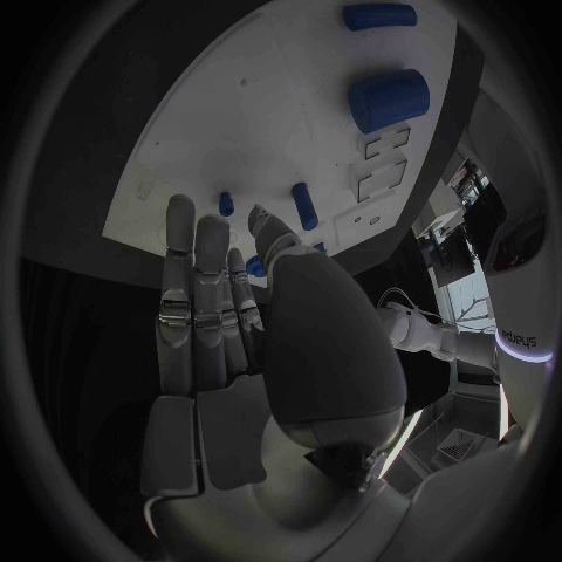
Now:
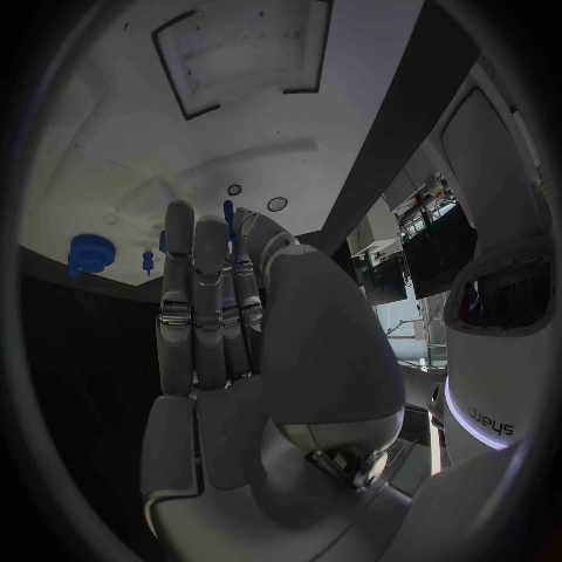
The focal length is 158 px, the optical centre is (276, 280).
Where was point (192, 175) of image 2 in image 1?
[342, 215]
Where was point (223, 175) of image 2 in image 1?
[355, 214]
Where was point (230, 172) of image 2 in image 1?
[358, 212]
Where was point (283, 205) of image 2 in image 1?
[377, 220]
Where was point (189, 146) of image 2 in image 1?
[344, 204]
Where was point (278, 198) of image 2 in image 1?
[375, 217]
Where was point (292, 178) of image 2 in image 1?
[383, 207]
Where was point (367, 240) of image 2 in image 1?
[429, 219]
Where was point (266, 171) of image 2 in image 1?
[373, 208]
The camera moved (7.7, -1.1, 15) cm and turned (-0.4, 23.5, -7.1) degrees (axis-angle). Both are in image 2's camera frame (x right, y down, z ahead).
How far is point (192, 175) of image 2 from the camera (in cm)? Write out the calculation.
Match in image 1: (342, 215)
Lens distortion: too large to triangulate
Depth by eye ~ 10.0 cm
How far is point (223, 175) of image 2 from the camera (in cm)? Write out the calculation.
Match in image 1: (355, 214)
Lens distortion: too large to triangulate
Depth by eye ~ 10.8 cm
